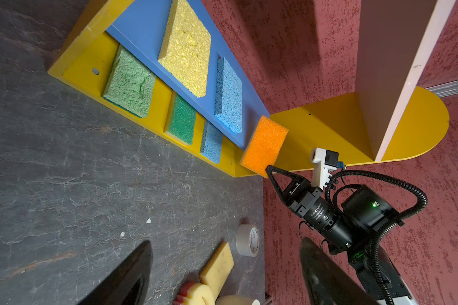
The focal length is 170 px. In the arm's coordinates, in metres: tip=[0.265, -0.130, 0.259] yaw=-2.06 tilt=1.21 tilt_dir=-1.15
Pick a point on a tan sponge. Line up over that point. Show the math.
Tan sponge: pixel (184, 53)
Where the gripper would land: (52, 234)
Error right in the image ~ 0.033 m
Error up in the image ~ 0.211 m
Image right, in the arm's axes = (cos(yaw), sin(yaw)) = (cos(-2.06), sin(-2.06)) = (-0.470, -0.883)
Image up, in the arm's axes = (-sin(yaw), cos(yaw)) = (0.883, -0.470)
Move = error right * image right + error up * image up = 0.033 * (-0.470, -0.883) + 0.211 * (0.883, -0.470) = (0.171, -0.128) m
Target = tip + move = (0.265, -0.130) + (0.171, -0.128) = (0.436, -0.258) m
Length of the move = sqrt(0.171**2 + (-0.128)**2) = 0.214 m
Lined up before the move (within 0.02 m)? 0.214 >= 0.02, so no
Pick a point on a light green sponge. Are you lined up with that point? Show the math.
Light green sponge: pixel (130, 81)
Where the gripper would land: (52, 234)
Error right in the image ~ 0.033 m
Error up in the image ~ 0.226 m
Image right, in the arm's axes = (cos(yaw), sin(yaw)) = (cos(-2.06), sin(-2.06)) = (-0.470, -0.883)
Image up, in the arm's axes = (-sin(yaw), cos(yaw)) = (0.883, -0.470)
Move = error right * image right + error up * image up = 0.033 * (-0.470, -0.883) + 0.226 * (0.883, -0.470) = (0.184, -0.135) m
Target = tip + move = (0.265, -0.130) + (0.184, -0.135) = (0.449, -0.265) m
Length of the move = sqrt(0.184**2 + (-0.135)**2) = 0.228 m
Lined up (within 0.02 m)? 0.228 >= 0.02, so no
